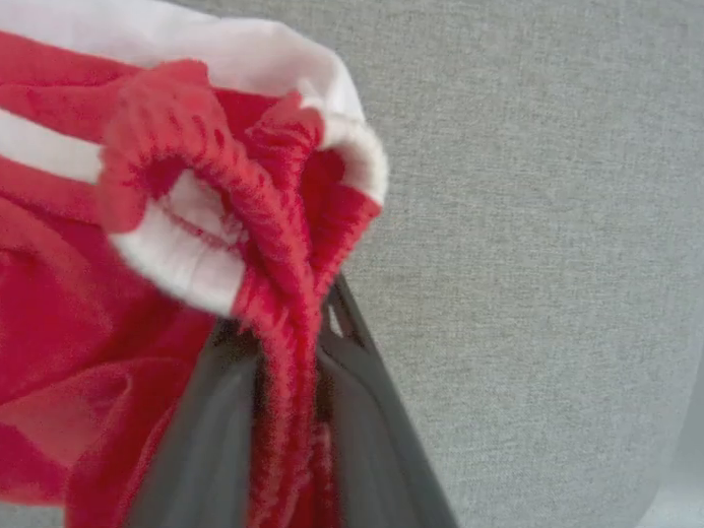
Q1. what is distance of the spot at pixel (665, 194) to the camera
Options: 0.213 m | 0.103 m
A1. 0.213 m

Q2. what is distance of the spot at pixel (594, 525) to the camera
Options: 0.786 m | 0.433 m | 0.132 m | 0.239 m
A2. 0.239 m

Q3. what is distance of the spot at pixel (541, 323) to the camera
Options: 0.104 m | 0.028 m | 0.200 m | 0.055 m
A3. 0.200 m

Q4. what is distance of the spot at pixel (675, 25) to the camera
Options: 0.199 m | 0.062 m | 0.111 m
A4. 0.199 m

Q5. what is distance of the spot at pixel (585, 426) to the camera
Options: 0.221 m | 0.125 m
A5. 0.221 m

Q6. what is distance of the spot at pixel (498, 83) to the camera
Options: 0.172 m | 0.040 m | 0.019 m | 0.083 m
A6. 0.172 m

Q7. How far away does the spot at pixel (648, 353) sit from the point where this was shot?
Options: 0.227 m | 0.124 m
A7. 0.227 m

